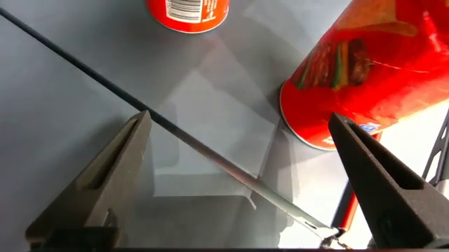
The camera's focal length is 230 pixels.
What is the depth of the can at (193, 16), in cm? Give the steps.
Real span ≈ 5.7 cm
Endpoints: (153, 16), (226, 16)
Span in the image = 226 - 153 = 73 px
Depth = focal length × real span / span in the image = 230 × 5.7 / 73 = 18.0 cm
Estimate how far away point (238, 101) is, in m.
0.171
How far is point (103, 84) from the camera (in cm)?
16.4
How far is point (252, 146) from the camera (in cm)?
16.0
